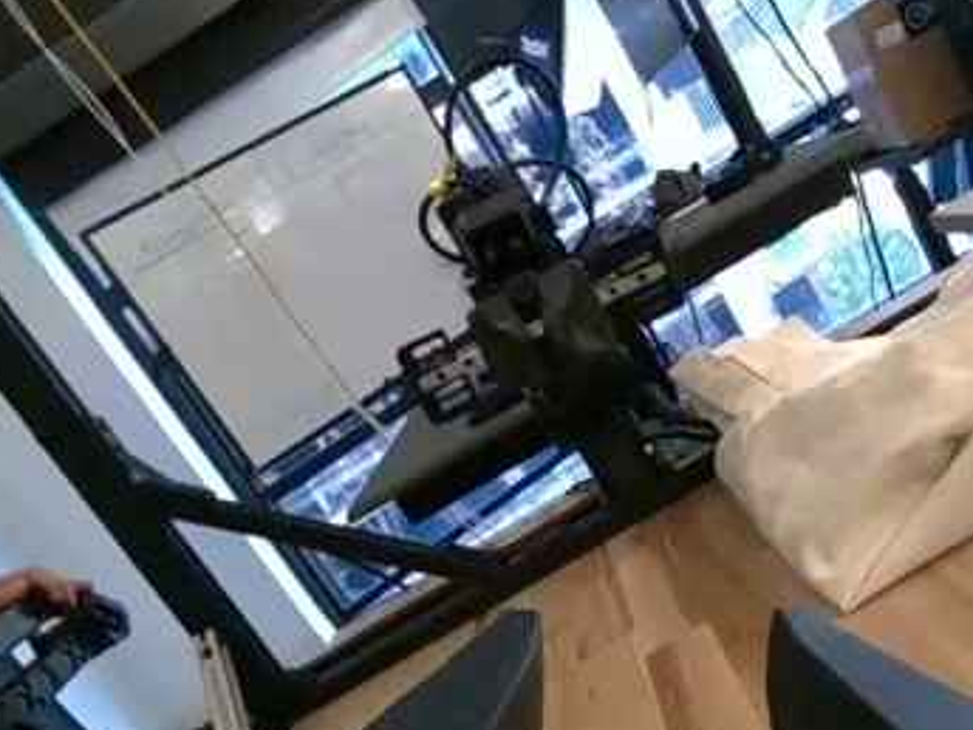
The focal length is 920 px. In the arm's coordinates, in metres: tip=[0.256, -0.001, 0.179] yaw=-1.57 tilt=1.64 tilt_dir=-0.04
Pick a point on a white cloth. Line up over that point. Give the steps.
White cloth: at (963, 377)
Spot straight below the gripper: below the picture
Error right in the picture ≈ 0.153 m
Error up in the picture ≈ 0.388 m
Picture right, in the arm's axes = (cos(yaw), sin(yaw)) = (cos(-1.57), sin(-1.57)) = (0.001, -1.000)
Picture up, in the arm's axes = (-sin(yaw), cos(yaw)) = (1.000, 0.001)
Move = error right × picture right + error up × picture up = 0.153 × (0.001, -1.000) + 0.388 × (1.000, 0.001) = (0.388, -0.153) m
New position = tip + move = (0.256, -0.001) + (0.388, -0.153) = (0.644, -0.154) m
Length of the move = √(0.388² + (-0.153)²) = 0.417 m
Lined up before moving (within 0.02 m)? 0.417 ≥ 0.02, so no
